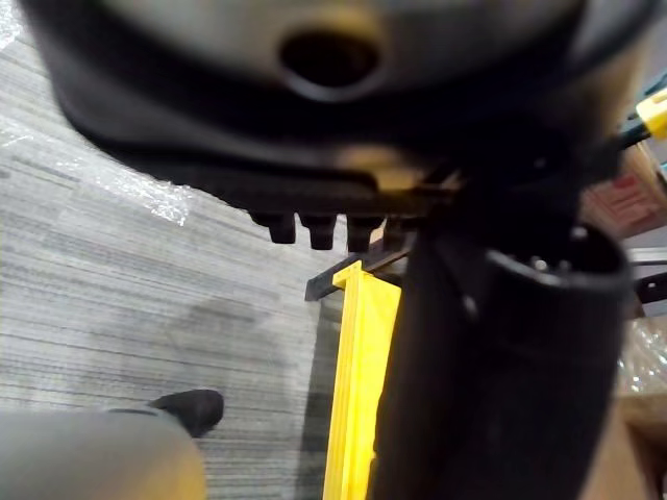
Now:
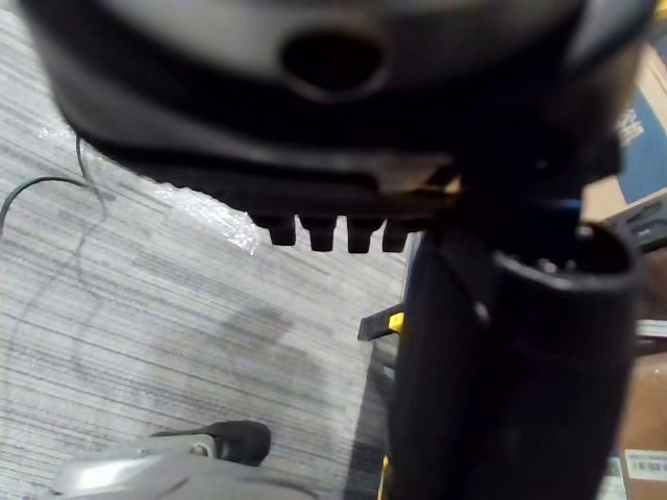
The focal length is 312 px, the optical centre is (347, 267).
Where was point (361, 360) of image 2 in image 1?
[310, 320]
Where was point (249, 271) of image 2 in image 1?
[181, 243]
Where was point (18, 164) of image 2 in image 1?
out of view
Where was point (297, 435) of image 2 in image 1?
[251, 397]
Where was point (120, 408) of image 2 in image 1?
[52, 396]
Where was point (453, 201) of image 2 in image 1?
on the gripper
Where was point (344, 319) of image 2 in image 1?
[289, 282]
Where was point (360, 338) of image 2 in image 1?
[307, 298]
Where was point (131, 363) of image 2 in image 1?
[58, 349]
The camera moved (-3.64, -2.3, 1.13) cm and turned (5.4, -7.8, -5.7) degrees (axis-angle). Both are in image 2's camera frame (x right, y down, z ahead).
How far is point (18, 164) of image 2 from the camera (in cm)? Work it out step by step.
In image 1: out of view, so can't triangulate
Depth ≈ 50.0 cm
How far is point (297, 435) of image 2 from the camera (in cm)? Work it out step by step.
In image 1: (251, 397)
Lens distortion: small
Corrected for the turn = (251, 397) rotated by (-5.4, 7.8, 5.7) degrees = (279, 419)
Parallax in x = 279 − 297 = -18 px
Pixels from centre = 279 − 347 = -68 px
Depth = (focal length × move right − pixels from centre × move ahead) ÷ parallax = (312 × (-3.64) − (-68) × 1.13) ÷ (-18) = (-1135.68 − (-76.84)) ÷ (-18) = -1058.84 ÷ (-18) = 58.8 cm
